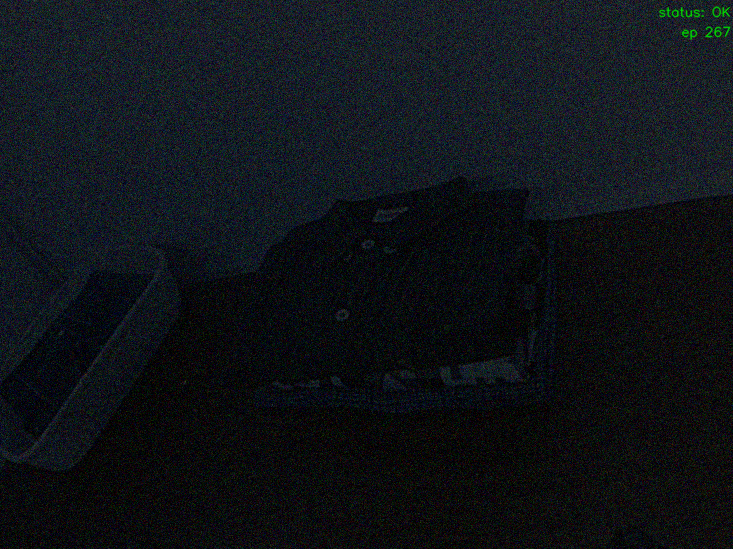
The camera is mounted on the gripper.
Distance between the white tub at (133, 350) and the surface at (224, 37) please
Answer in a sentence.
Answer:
From the white tub at (133, 350) to the surface at (224, 37) it is 39.4 cm.
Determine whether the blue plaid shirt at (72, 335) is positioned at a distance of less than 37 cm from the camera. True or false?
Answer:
false
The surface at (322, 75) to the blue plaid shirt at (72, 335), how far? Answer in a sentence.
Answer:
Between the surface at (322, 75) and the blue plaid shirt at (72, 335), the distance is 50.0 cm.
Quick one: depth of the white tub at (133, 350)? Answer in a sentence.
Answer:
The white tub at (133, 350) has a depth from the camera of 61.4 cm.
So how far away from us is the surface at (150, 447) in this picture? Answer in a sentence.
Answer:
In camera coordinates, the surface at (150, 447) has a depth of 53.8 cm.
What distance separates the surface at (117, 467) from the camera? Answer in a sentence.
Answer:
The estimated depth of the surface at (117, 467) from the camera is 53.7 cm.
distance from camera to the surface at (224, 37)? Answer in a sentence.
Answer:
The surface at (224, 37) appears at a camera distance of 48.6 cm.
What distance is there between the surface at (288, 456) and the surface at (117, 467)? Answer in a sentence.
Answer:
The distance of the surface at (288, 456) from the surface at (117, 467) is about 24.4 cm.
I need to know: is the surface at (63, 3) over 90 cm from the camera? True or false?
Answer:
false
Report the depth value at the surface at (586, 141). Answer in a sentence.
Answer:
Measured from the camera, the surface at (586, 141) is 48.2 cm away.
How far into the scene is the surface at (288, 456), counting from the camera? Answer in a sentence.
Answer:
From the look of it, the surface at (288, 456) is 45.8 cm from the camera.
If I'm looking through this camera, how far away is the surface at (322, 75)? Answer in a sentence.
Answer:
The z-distance from the camera to the surface at (322, 75) is 49.9 cm.
